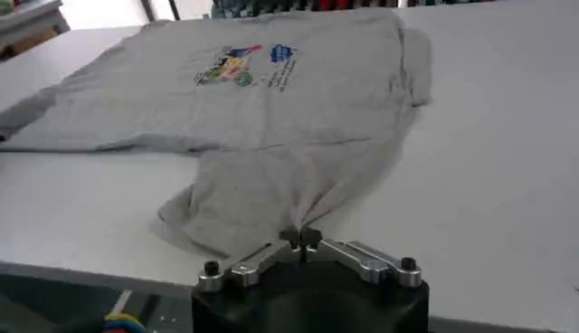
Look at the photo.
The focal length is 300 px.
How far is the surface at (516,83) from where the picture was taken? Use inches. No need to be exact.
14 inches, roughly.
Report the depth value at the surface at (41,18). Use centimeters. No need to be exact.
About 108 centimeters.
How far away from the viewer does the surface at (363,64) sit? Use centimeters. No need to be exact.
Roughly 42 centimeters from the viewpoint.
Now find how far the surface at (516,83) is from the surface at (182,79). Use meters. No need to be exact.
Straight line: 0.45 meters.
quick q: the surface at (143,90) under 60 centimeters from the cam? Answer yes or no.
Yes.
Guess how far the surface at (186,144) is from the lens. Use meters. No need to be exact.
Roughly 0.33 meters from the viewpoint.
